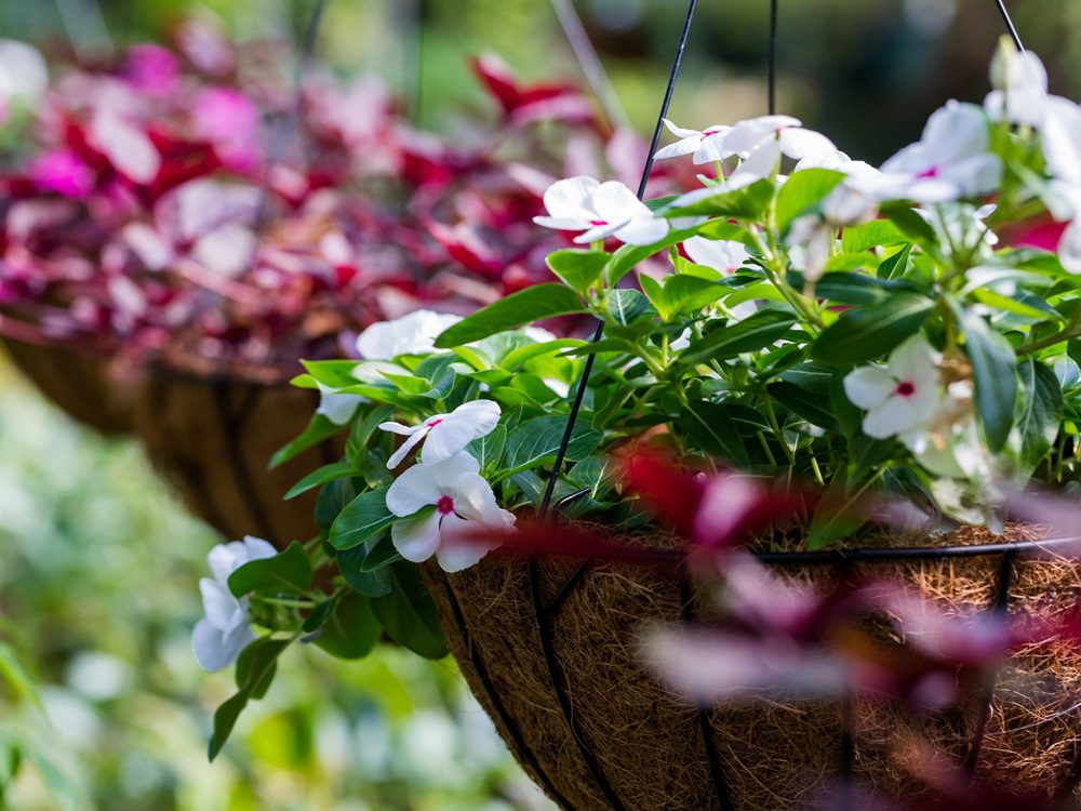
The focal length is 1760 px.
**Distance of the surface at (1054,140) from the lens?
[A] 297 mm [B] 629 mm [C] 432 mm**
C

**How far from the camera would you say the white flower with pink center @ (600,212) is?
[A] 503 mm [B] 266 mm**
A

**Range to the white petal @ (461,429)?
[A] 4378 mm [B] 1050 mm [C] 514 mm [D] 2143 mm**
C

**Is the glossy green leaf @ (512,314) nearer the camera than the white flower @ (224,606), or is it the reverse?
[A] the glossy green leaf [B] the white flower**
A

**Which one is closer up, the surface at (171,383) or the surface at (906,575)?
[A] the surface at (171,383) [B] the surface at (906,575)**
B

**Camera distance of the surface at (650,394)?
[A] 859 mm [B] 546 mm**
B

